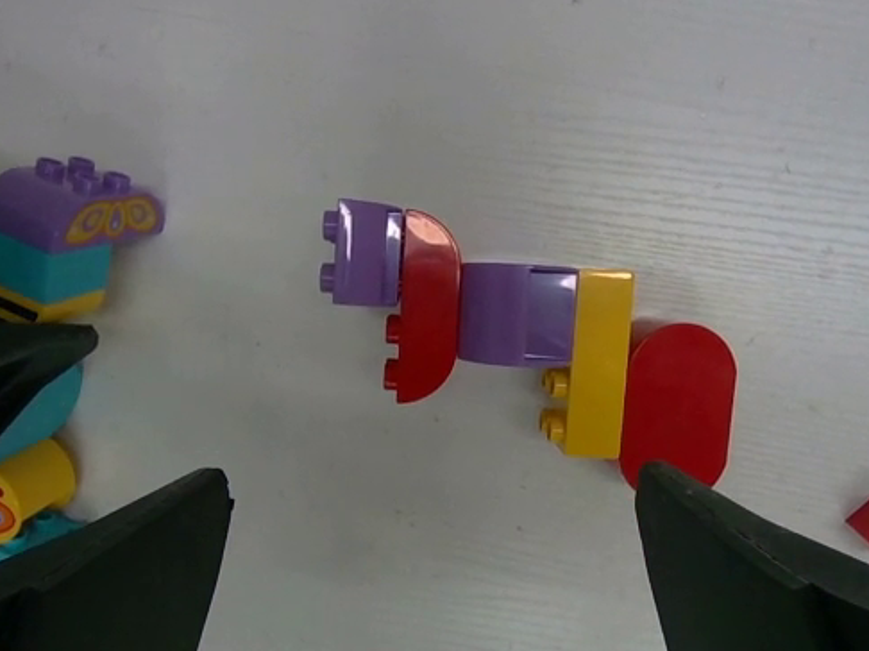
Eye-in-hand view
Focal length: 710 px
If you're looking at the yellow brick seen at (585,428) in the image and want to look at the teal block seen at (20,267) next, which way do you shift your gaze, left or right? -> Left.
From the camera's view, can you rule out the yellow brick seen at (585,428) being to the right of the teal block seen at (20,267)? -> No.
